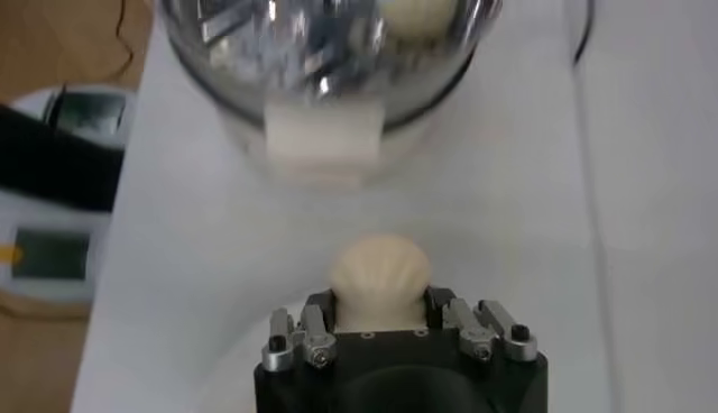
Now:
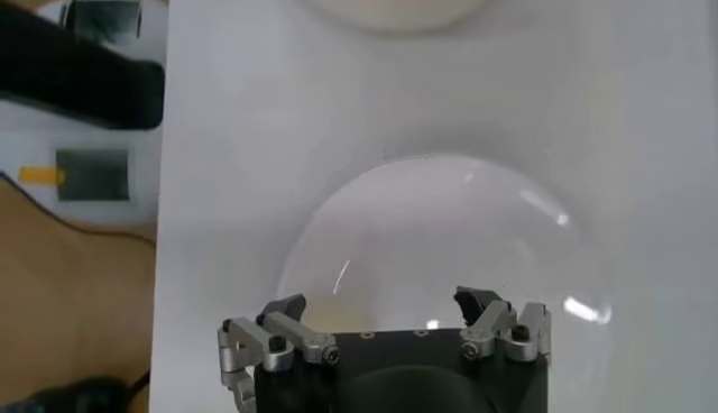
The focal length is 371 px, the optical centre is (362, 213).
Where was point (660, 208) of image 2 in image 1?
[544, 343]
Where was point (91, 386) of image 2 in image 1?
out of view
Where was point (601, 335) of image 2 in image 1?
out of view
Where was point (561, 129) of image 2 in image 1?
[459, 269]
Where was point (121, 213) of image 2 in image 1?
[74, 293]
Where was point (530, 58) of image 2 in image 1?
[434, 205]
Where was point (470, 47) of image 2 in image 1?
[383, 194]
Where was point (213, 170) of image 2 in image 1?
[143, 295]
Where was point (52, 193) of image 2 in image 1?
[6, 271]
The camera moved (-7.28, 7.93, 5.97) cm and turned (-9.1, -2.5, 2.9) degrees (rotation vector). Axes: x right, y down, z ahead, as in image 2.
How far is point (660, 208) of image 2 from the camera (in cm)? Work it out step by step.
Same point in image 1: (544, 343)
Lens distortion: small
Corrected for the turn = (544, 343) rotated by (9.1, 2.5, -2.9) degrees = (562, 273)
Parallax in x = 562 - 660 = -98 px
Pixels from centre = 562 - 362 = 200 px
Depth = (focal length × move right - pixels from centre × move ahead) / parallax = (371 × (-7.28) - 200 × 5.97) / (-98) = (-2700.88 - 1194) / (-98) = -3894.88 / (-98) = 39.7 cm
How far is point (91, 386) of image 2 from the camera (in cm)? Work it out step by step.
Same point in image 1: out of view, so can't triangulate
Depth ≈ 96.3 cm
